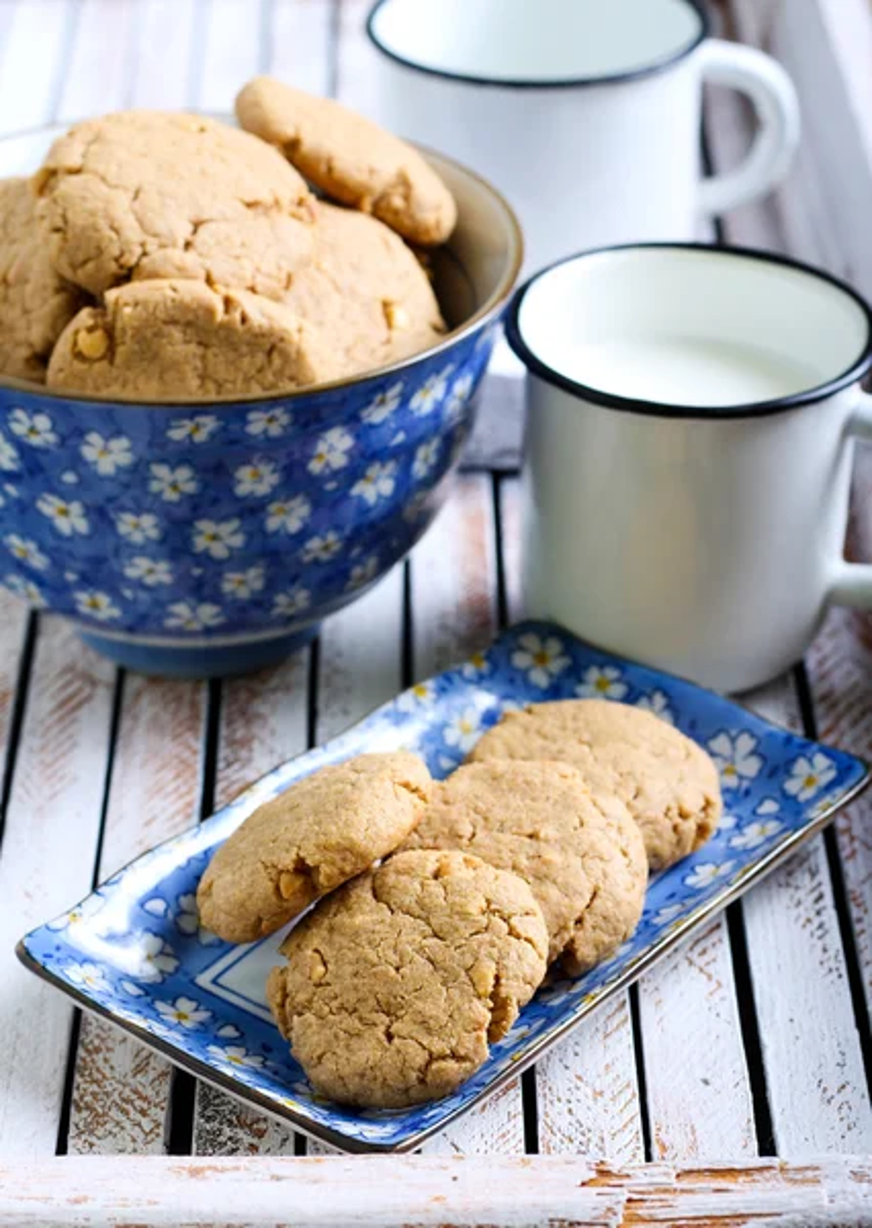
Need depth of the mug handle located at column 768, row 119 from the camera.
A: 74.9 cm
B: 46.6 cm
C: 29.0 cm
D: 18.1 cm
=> A: 74.9 cm
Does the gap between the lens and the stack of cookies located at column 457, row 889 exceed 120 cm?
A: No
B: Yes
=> A: No
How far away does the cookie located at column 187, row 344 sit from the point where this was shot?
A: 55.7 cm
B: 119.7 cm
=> A: 55.7 cm
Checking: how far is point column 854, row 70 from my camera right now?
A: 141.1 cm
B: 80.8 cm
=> B: 80.8 cm
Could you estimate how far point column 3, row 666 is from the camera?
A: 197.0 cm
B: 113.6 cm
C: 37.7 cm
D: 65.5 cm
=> D: 65.5 cm
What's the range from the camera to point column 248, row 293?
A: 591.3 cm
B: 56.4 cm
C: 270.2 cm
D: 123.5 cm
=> B: 56.4 cm
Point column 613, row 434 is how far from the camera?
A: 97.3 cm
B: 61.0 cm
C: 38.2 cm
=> B: 61.0 cm
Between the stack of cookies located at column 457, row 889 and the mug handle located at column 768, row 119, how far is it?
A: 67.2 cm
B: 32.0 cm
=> B: 32.0 cm
